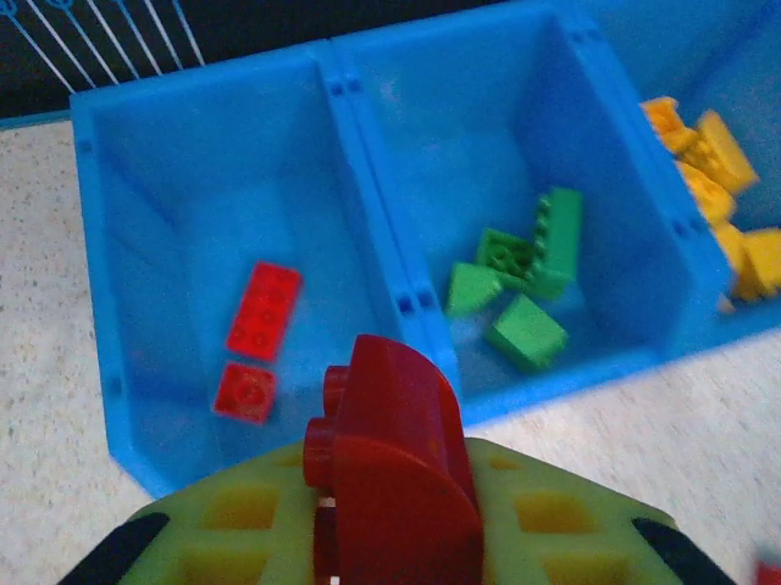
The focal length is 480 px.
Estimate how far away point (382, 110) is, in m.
0.33
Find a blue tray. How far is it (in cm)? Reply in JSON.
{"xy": [354, 161], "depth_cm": 25.8}
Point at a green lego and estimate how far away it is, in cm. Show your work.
Location: (525, 334)
Edges: (502, 315), (552, 357)
Apparent size = √((552 - 502)² + (357 - 315)²) = 65 px
True size ≈ 4.2 cm
Distance from the camera = focal length · true size / apparent size = 480 · 4.2 / 65 = 31.0 cm
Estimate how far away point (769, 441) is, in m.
0.33
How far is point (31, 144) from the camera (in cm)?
38.2
